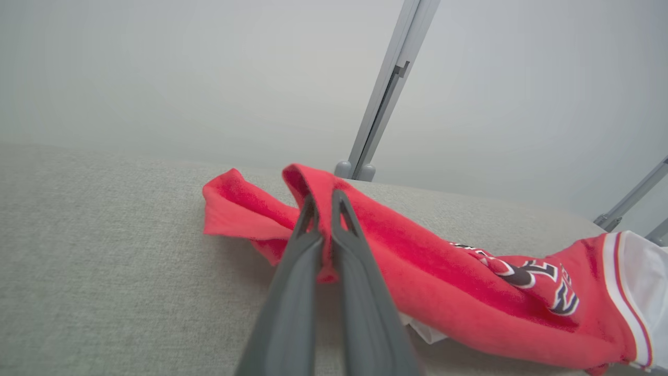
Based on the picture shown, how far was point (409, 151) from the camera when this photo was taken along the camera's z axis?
0.672 metres

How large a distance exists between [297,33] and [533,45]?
520mm

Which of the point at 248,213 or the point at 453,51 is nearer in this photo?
the point at 248,213

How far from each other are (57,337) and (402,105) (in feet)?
2.039

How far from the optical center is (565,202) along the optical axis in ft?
2.834

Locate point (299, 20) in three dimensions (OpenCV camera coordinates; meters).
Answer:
(-0.060, -0.298, 0.466)

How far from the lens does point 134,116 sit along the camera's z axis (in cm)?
52.3

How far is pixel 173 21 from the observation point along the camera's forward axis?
1.443 ft

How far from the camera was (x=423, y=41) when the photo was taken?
518 mm

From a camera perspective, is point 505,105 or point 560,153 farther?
point 560,153

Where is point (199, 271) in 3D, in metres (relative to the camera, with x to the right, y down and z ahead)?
(-0.098, 0.066, 0.186)

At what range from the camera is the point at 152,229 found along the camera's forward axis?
0.207m

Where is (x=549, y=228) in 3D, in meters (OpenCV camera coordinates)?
(0.347, 0.076, 0.395)

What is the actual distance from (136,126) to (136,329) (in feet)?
1.760

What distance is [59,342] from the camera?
12.9 cm

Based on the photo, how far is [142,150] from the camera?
563 mm

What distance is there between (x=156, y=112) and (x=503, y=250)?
2.157 feet

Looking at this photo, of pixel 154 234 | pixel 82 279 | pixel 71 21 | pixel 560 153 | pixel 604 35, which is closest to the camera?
pixel 82 279

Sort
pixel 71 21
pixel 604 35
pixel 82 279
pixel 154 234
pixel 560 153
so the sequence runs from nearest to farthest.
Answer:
pixel 82 279 < pixel 154 234 < pixel 71 21 < pixel 604 35 < pixel 560 153

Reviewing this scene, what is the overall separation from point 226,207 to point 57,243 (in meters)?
0.120

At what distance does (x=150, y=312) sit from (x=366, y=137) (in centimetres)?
55.0

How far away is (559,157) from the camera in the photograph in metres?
0.743

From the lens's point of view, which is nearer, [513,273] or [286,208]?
[513,273]
